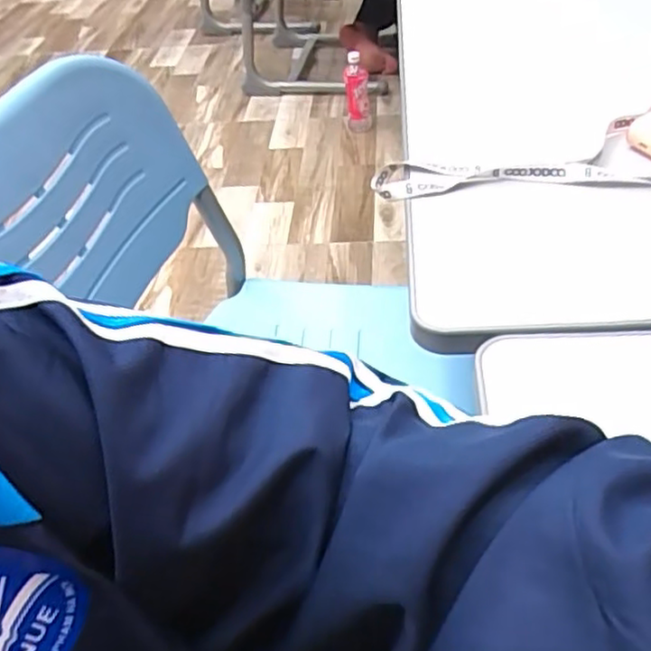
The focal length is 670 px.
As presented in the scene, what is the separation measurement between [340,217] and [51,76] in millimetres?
952

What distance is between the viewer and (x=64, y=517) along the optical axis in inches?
10.52

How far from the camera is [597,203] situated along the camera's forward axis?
20.34 inches

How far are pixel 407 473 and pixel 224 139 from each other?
1738 mm

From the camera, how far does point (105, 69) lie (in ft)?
2.202

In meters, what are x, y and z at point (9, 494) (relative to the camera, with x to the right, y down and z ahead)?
(-0.113, 0.060, 0.248)

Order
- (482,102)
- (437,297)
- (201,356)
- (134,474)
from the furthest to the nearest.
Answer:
(482,102), (437,297), (201,356), (134,474)

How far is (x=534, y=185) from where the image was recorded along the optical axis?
522mm

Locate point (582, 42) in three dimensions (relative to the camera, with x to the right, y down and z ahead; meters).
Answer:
(0.401, -0.441, 1.016)

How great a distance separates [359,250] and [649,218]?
977mm

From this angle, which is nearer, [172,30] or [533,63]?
[533,63]

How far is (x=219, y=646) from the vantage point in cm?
33.0

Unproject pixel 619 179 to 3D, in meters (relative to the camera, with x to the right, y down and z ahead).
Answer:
(0.226, -0.113, 0.504)

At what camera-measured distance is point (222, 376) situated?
1.020 feet

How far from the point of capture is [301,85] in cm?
198.9

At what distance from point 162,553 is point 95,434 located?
0.058 metres

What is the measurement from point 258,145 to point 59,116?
1.294m

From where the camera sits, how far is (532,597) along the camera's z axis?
0.257 m

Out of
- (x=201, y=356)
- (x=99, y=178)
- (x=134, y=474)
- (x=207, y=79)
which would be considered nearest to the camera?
(x=134, y=474)

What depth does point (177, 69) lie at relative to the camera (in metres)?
2.227

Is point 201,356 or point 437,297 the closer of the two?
point 201,356

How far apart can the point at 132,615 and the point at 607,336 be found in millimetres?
296

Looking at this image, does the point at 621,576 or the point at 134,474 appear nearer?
the point at 621,576
